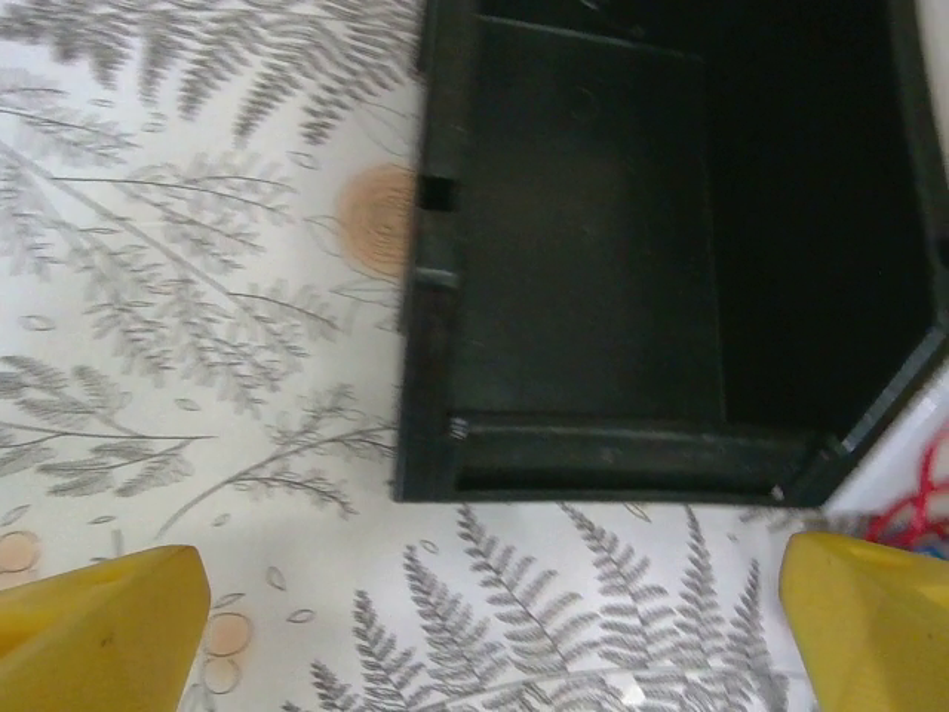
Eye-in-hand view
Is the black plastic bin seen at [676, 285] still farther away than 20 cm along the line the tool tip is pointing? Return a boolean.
false
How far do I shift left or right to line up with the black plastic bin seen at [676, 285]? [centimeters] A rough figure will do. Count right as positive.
6
